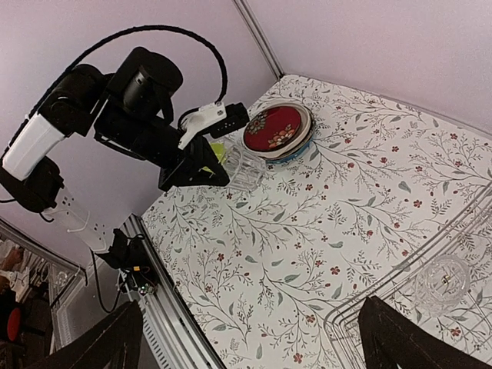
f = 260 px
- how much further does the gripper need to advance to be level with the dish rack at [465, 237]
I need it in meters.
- I'd say 0.200 meters.
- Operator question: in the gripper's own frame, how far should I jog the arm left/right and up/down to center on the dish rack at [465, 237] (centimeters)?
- Go 37.5 centimeters to the right and 14.1 centimeters down.
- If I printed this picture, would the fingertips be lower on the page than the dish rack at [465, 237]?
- Yes.
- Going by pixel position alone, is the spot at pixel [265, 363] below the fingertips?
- Yes.
